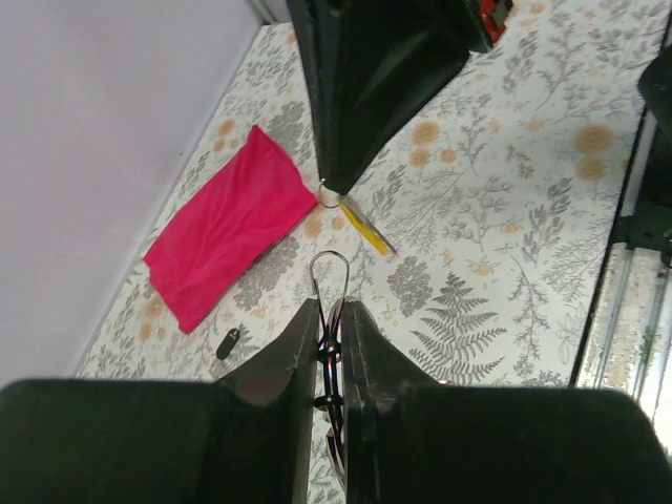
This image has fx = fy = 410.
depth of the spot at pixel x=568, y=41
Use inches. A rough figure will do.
21 inches

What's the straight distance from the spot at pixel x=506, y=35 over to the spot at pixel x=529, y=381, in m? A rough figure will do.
0.47 metres

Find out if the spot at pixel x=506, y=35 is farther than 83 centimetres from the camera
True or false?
false

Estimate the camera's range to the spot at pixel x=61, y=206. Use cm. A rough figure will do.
65 centimetres

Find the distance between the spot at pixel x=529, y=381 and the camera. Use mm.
398 millimetres

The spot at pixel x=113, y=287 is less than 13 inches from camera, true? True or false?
false

